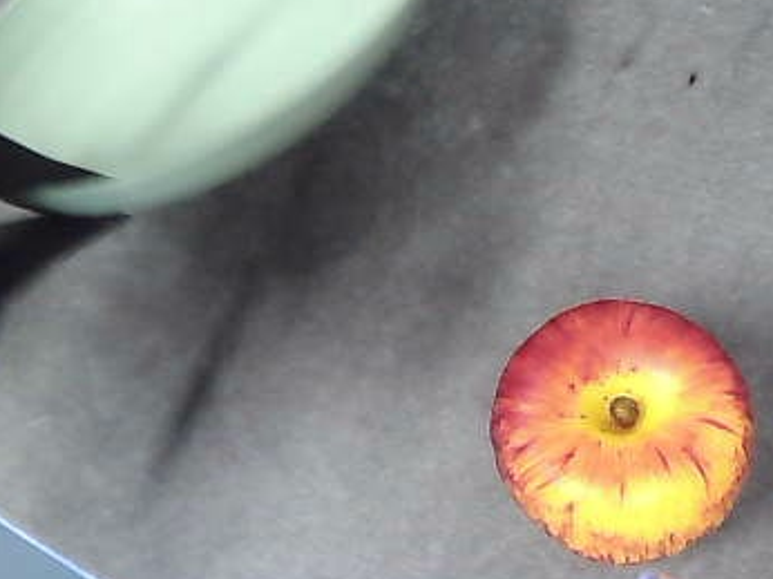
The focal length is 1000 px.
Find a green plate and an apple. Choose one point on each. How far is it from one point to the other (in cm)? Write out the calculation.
Green plate: at (211, 30), depth ≈ 36.3 cm
Apple: at (622, 416), depth ≈ 26.8 cm
Offset across the image ≈ 18.1 cm
Depth offset = 36.3 - 26.8 = 9.5 cm
Distance = √(offset across the image² + depth offset²) = √(18.1² + 9.5²) = 20.4 cm
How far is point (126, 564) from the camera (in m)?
0.39
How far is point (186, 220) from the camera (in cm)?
42.3
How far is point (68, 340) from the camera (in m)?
0.43
